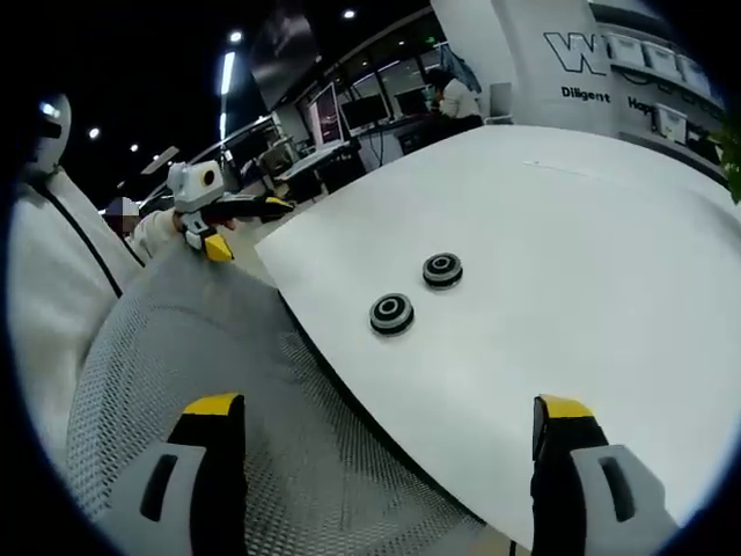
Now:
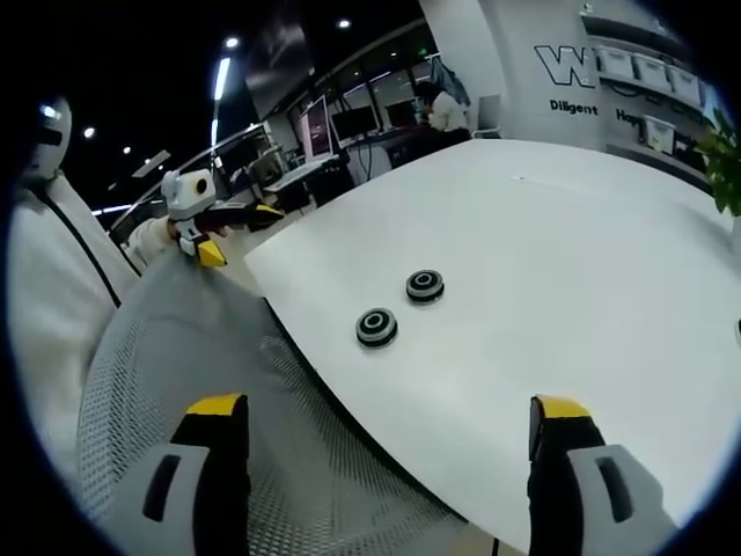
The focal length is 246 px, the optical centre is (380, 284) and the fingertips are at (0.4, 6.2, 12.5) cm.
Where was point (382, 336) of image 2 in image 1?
[397, 323]
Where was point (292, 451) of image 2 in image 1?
[300, 445]
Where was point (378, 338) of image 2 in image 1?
[393, 325]
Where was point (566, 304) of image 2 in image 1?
[583, 290]
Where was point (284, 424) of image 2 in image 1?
[292, 417]
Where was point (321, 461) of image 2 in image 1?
[331, 456]
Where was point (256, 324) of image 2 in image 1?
[266, 314]
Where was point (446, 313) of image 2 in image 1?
[463, 298]
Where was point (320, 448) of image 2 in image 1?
[330, 442]
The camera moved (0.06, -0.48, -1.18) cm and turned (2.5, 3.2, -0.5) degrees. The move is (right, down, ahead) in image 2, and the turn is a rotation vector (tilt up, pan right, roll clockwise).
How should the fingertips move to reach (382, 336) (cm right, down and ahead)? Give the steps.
Same point in image 1: (397, 323)
Lens distortion: small
With the camera's turn undone = (397, 323) rotated by (-2.5, -3.2, 0.5) degrees = (383, 334)
Disparity in y = 334 − 336 = -2 px, too small to triangulate
Estimated depth ≈ 23.7 cm
Right of the camera = (x − centre x) × depth ÷ focal length = (382 − 380) × 23.7 ÷ 246 = 0.2 cm
Down from the camera = (y − centre y) × depth ÷ focal length = (336 − 284) × 23.7 ÷ 246 = 5.0 cm
From the fingertips = (right, down, depth) − fingertips = (0.2, 5.0, 23.7) − (0.4, 6.2, 12.5) = (-0.2, -1.2, 11.2) cm
Is that point where the fingertips would close? no
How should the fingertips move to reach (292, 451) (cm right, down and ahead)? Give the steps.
Same point in image 1: (300, 445)
Lens distortion: too large to triangulate
Estimated depth ≈ 14.2 cm
Right of the camera ≈ -6.5 cm
Down from the camera ≈ 12.2 cm
From the fingertips = (right, down, depth) − fingertips = (-6.5, 12.2, 14.2) − (0.4, 6.2, 12.5) = (-6.9, 6.0, 1.7) cm
Is that point where the fingertips would close? no
